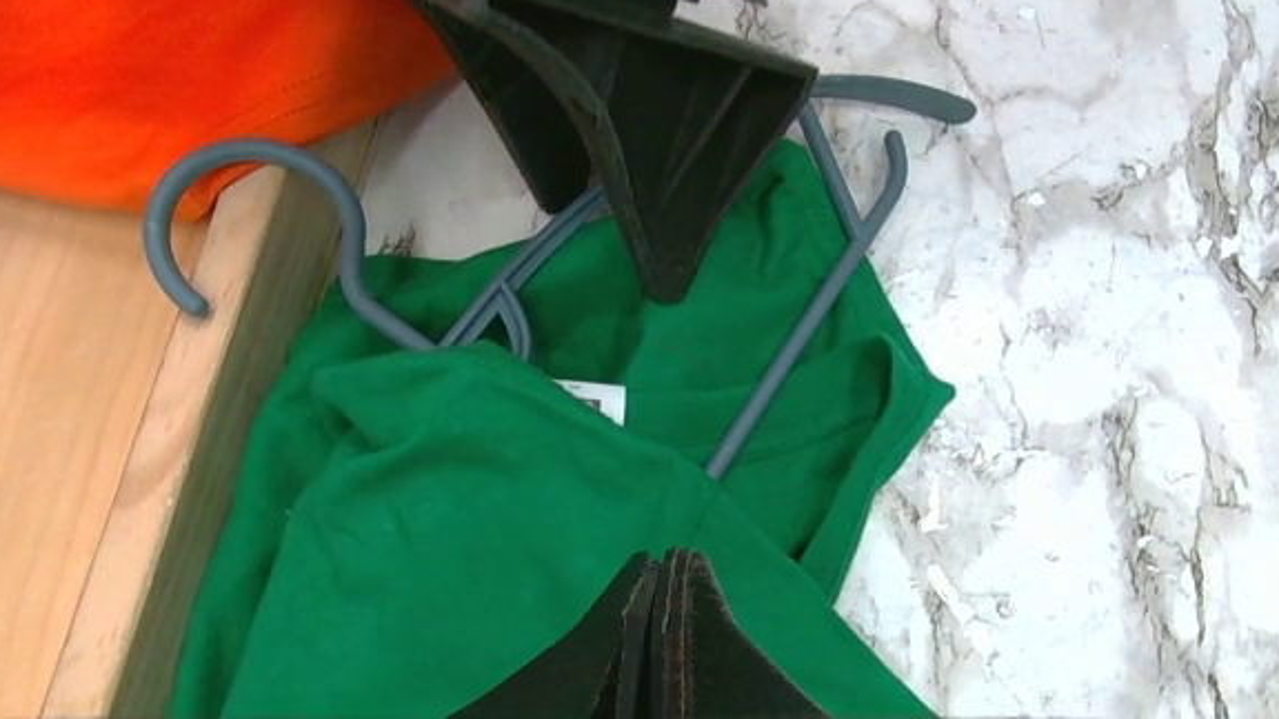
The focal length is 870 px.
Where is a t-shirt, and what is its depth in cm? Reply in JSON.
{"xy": [438, 507], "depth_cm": 23.4}
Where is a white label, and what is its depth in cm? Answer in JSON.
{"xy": [611, 398], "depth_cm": 26.4}
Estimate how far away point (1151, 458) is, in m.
0.31
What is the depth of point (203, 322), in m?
0.24
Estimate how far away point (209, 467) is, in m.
0.25
